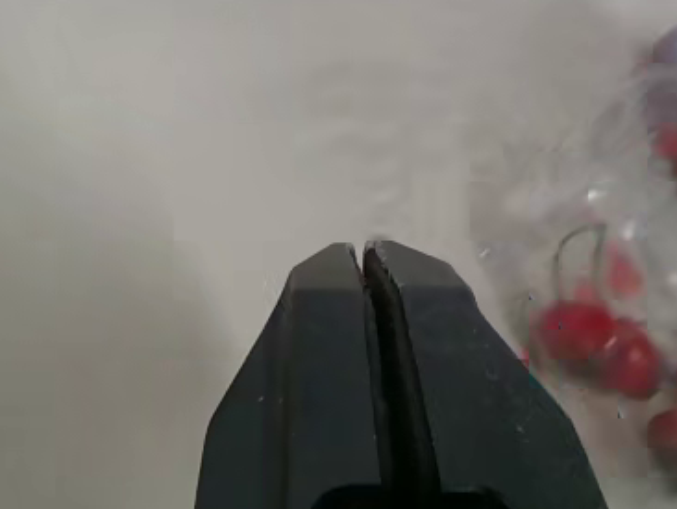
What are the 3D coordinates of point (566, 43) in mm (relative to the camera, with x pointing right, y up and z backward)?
(132, 122, -422)

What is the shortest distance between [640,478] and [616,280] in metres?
0.089

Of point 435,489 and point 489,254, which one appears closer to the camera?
point 435,489

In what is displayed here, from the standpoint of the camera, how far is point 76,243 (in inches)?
6.27

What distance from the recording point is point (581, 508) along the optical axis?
6.1 centimetres

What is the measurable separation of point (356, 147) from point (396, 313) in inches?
7.00

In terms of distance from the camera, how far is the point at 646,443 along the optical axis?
0.278m

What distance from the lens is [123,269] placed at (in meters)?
0.164

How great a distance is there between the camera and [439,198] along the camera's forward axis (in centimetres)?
26.5

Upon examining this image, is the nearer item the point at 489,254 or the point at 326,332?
the point at 326,332

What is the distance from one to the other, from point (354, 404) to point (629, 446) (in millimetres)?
238

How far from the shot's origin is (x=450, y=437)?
0.203ft

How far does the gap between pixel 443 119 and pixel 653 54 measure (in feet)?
0.857

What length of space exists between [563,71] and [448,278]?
1.135 ft

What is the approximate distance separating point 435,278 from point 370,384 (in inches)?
0.76

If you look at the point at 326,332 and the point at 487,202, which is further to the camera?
the point at 487,202

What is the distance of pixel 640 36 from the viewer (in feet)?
1.738

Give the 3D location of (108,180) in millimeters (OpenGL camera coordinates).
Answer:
(-56, 18, -173)

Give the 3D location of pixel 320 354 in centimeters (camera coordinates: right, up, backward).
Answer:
(-0.2, -0.9, -6.8)

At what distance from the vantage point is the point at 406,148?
0.266 meters

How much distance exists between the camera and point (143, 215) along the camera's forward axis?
0.573 ft
